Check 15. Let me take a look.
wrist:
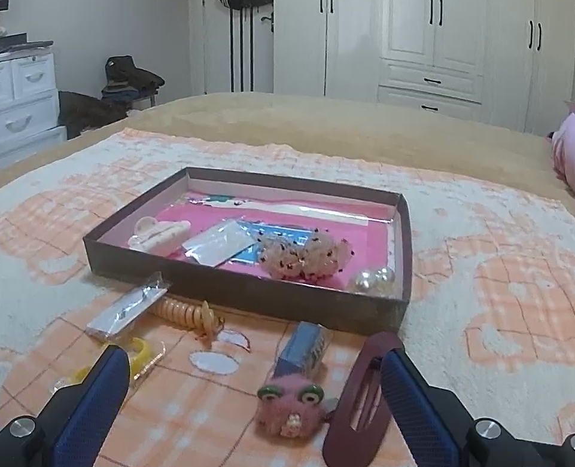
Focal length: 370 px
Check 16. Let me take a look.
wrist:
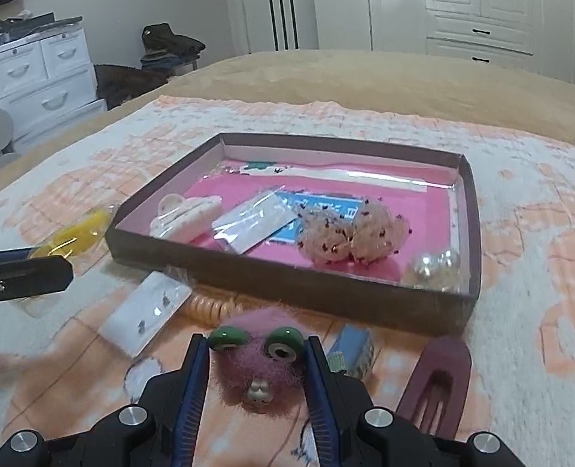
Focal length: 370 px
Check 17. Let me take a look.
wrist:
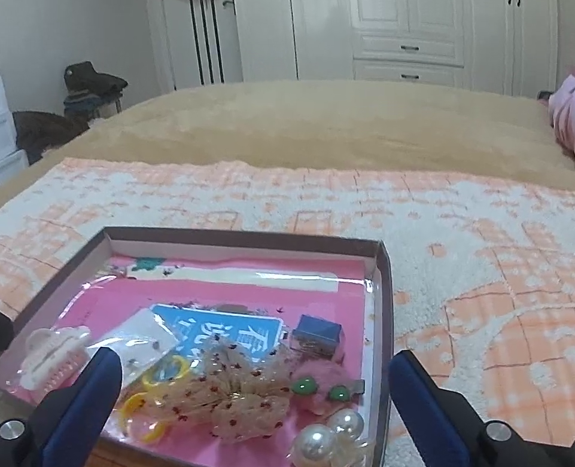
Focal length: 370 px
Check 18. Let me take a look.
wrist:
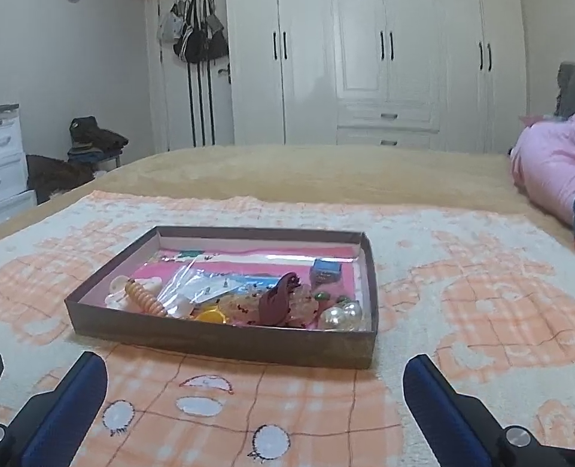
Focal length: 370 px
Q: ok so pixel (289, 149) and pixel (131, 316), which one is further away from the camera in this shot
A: pixel (289, 149)
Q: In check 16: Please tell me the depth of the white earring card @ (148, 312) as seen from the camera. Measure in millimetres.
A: 222
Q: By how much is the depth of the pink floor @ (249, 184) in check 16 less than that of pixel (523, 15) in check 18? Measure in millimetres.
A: 1690
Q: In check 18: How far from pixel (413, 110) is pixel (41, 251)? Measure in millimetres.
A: 2633
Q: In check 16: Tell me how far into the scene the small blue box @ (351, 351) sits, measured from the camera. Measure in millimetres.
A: 180
